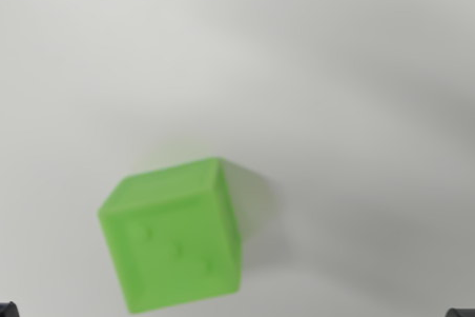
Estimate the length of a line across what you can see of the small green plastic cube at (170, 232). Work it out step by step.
Physical span ~ 6.9 cm
Edge pixels: (156, 170), (186, 302)
Apparent span = sqrt((186 - 156)**2 + (302 - 170)**2) = 135 px
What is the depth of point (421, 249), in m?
0.30
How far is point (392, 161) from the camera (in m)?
0.28
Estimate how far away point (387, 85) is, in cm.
27.2
